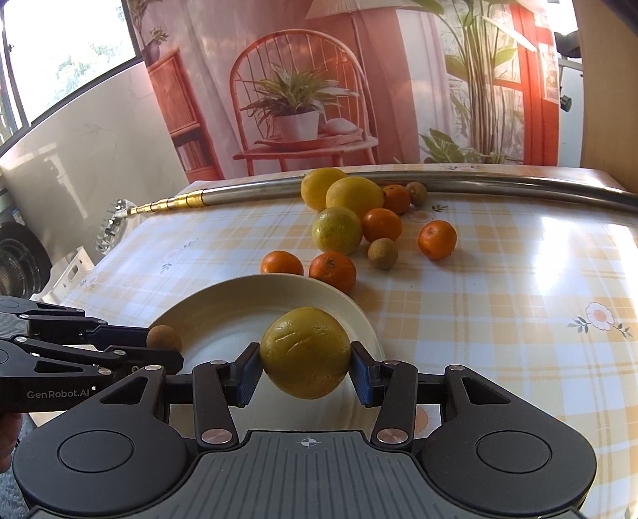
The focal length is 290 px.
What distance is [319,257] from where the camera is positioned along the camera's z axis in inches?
9.44

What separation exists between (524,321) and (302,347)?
0.561ft

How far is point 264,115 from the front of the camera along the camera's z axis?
776 millimetres

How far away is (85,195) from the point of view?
109.3 centimetres

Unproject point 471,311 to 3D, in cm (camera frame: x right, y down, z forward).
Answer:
(12.5, 2.4, 19.8)

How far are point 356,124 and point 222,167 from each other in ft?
1.60

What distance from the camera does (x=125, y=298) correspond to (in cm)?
32.9

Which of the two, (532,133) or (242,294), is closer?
(242,294)

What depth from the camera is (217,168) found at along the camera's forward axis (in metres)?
0.96

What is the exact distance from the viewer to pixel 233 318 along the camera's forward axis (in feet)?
0.80

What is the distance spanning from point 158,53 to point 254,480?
3.778ft

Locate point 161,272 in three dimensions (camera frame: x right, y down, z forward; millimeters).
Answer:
(-185, -8, 353)

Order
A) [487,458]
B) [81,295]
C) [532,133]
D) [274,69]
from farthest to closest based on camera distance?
[274,69]
[532,133]
[81,295]
[487,458]

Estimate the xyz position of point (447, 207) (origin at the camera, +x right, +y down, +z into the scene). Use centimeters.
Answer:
(16.6, -8.3, 31.3)

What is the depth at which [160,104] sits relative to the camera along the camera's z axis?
850mm

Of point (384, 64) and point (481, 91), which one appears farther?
point (384, 64)

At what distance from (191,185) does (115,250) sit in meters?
0.27

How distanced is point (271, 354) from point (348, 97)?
0.74 metres

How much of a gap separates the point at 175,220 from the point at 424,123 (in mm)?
617

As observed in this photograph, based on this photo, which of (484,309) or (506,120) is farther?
(506,120)

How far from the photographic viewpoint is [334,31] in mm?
540

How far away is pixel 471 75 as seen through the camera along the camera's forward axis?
489 millimetres

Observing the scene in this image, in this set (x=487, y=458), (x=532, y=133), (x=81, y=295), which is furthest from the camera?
(x=532, y=133)
